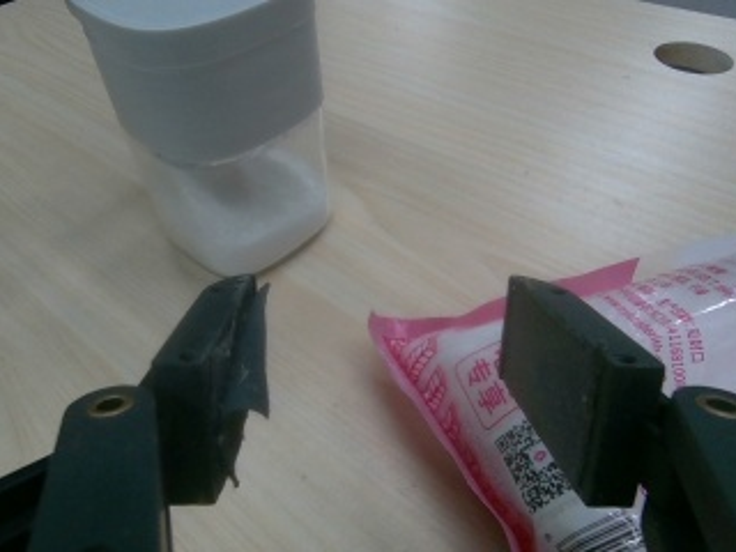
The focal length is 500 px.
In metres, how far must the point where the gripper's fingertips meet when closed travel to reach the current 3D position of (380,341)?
0.072

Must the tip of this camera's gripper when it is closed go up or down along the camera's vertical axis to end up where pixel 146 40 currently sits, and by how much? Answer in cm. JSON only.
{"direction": "up", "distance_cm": 8.1}

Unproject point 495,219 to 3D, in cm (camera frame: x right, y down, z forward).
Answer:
(6.4, -2.9, 25.8)

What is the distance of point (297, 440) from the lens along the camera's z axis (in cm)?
18.1

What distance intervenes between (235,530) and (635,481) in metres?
0.131

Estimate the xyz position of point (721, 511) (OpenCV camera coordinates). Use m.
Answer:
(0.036, 0.024, 0.053)

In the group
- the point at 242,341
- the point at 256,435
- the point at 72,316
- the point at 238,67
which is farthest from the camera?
the point at 72,316

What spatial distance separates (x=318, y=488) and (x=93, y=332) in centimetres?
12.1

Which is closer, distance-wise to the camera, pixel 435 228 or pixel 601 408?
pixel 601 408

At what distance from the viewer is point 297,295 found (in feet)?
0.737

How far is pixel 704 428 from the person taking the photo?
0.063 meters

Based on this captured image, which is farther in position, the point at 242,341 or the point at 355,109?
the point at 355,109

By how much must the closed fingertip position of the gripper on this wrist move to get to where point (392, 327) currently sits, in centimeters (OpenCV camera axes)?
(0.7, 1.1, 7.5)

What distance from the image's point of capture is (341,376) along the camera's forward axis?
0.199m

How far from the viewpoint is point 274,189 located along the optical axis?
0.210 meters

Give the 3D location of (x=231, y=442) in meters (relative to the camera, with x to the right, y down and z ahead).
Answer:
(-0.021, 0.026, 0.076)

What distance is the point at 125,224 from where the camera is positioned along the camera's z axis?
0.838 ft

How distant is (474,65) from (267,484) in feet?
1.044

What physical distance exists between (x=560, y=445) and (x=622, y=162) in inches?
9.93

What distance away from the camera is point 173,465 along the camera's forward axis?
0.069 m

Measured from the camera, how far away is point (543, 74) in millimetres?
357

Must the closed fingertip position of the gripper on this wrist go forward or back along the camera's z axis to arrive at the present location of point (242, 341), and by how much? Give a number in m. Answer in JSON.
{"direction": "back", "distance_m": 0.028}

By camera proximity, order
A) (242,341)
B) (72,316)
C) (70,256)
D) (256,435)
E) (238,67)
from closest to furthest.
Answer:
(242,341) < (238,67) < (256,435) < (72,316) < (70,256)

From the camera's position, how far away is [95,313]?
217 mm

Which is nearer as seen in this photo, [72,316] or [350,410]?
[350,410]

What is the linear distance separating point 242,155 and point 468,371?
110mm

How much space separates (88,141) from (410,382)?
0.265m
